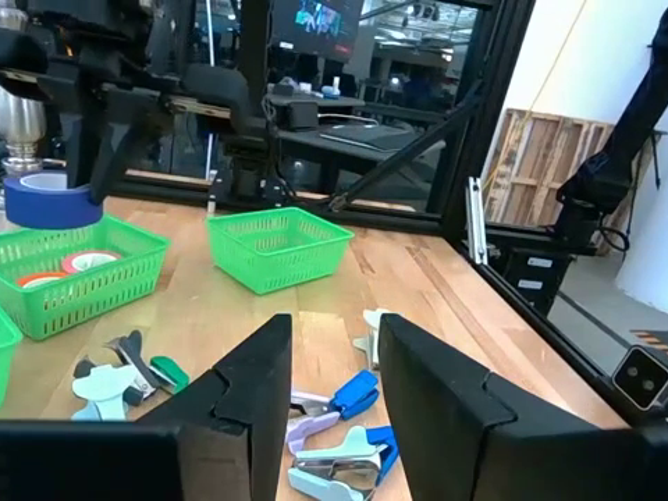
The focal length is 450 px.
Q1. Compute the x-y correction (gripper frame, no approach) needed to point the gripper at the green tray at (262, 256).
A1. The alignment correction needed for the green tray at (262, 256) in the gripper frame is 4.3 centimetres to the left and 11.0 centimetres down.

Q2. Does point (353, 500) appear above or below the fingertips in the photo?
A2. Point (353, 500) appears below the fingertips in the photo.

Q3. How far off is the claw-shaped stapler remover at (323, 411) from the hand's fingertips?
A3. Around 24.2 centimetres to the claw-shaped stapler remover at (323, 411).

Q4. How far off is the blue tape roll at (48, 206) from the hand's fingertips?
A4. Around 25.0 centimetres to the blue tape roll at (48, 206).

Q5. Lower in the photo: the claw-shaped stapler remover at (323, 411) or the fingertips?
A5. The claw-shaped stapler remover at (323, 411) is lower in the photo.

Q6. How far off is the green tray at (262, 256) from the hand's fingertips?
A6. Around 37.2 centimetres to the green tray at (262, 256).

